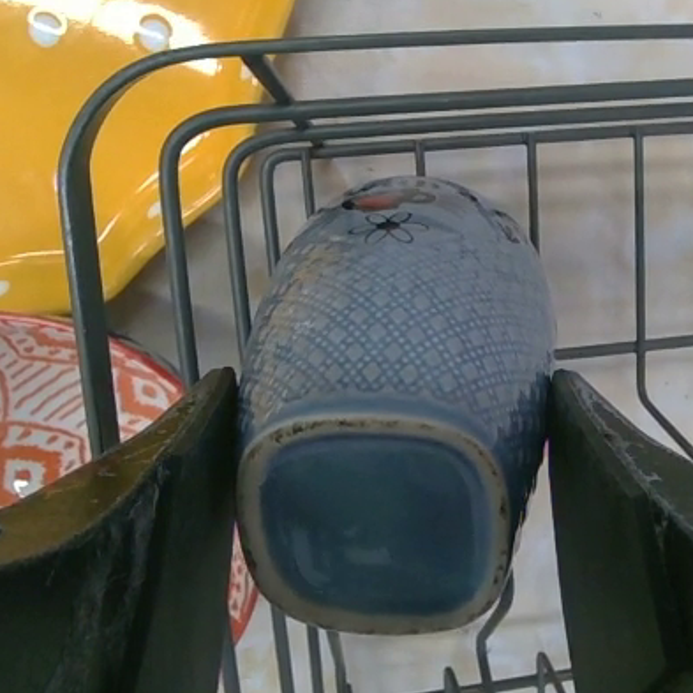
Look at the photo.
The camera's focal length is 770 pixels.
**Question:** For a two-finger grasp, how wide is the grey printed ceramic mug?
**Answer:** 2.0 in

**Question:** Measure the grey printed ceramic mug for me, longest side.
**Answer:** 3.1 in

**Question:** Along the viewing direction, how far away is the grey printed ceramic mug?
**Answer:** 4.6 in

